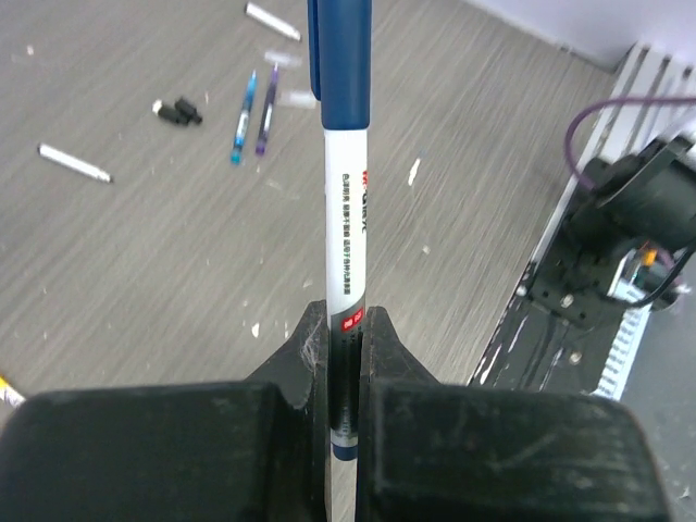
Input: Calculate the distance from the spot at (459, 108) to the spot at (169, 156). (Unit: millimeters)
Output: 332 millimeters
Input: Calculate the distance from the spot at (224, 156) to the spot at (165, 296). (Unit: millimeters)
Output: 160 millimeters
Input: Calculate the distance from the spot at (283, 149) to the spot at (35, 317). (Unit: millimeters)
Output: 284 millimeters
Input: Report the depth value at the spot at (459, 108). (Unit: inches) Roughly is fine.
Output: 20 inches
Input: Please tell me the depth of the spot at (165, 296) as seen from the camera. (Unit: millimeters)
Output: 395 millimeters
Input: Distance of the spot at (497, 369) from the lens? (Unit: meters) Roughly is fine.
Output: 0.40 meters
